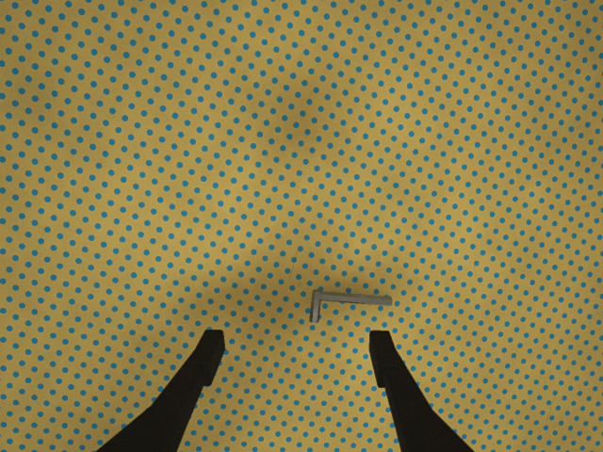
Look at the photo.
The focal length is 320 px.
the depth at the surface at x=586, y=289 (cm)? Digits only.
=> 22.2
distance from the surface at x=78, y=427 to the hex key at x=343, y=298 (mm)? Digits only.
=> 190
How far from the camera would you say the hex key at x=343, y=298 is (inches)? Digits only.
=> 8.1
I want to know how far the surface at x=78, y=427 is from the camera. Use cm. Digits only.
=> 20.7
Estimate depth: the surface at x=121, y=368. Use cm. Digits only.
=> 20.6
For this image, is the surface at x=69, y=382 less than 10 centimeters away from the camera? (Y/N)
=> N
